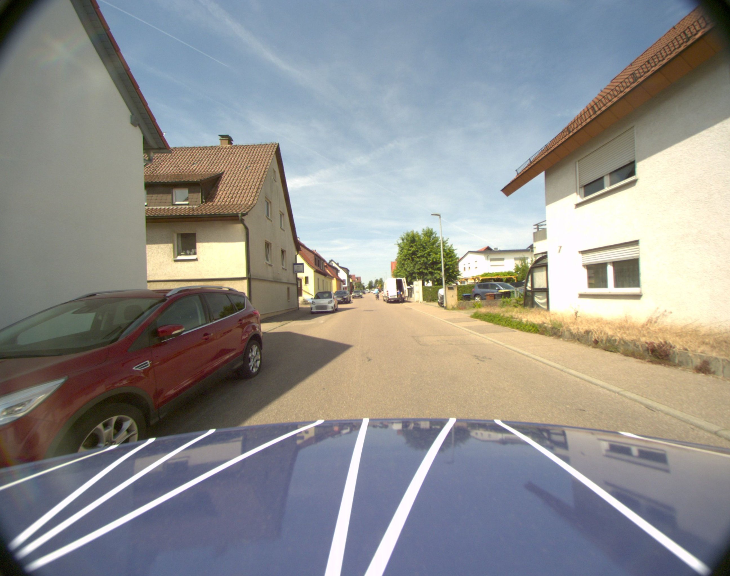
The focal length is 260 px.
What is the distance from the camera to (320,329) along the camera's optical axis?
36.8 ft

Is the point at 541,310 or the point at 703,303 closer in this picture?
the point at 703,303

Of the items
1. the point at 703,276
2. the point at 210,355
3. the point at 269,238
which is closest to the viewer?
the point at 210,355

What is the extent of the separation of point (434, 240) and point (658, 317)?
24088mm

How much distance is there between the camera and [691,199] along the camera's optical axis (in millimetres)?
4941

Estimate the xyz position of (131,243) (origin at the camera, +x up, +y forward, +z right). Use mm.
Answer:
(1177, 6343, -5819)

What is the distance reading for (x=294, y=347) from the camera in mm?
7808

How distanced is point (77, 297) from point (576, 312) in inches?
492

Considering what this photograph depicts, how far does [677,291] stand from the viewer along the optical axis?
17.2 ft

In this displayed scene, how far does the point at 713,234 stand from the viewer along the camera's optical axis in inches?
184

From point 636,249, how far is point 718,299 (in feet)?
5.98

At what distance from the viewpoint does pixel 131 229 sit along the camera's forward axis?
635 cm

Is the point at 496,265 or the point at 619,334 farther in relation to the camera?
the point at 496,265

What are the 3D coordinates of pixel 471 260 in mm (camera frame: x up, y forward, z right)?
(5759, 47877, 19679)

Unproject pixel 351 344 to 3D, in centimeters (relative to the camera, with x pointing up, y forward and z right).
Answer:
(-162, 781, -46)

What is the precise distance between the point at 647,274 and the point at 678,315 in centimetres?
104

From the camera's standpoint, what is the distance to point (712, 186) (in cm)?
465

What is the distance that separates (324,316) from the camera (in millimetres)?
16577

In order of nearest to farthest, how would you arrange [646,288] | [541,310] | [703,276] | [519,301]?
[703,276] → [646,288] → [541,310] → [519,301]

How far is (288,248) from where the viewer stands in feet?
62.0

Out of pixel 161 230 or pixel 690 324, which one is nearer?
pixel 690 324

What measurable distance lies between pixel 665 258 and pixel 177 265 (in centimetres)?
1656

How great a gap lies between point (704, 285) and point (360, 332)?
844 centimetres
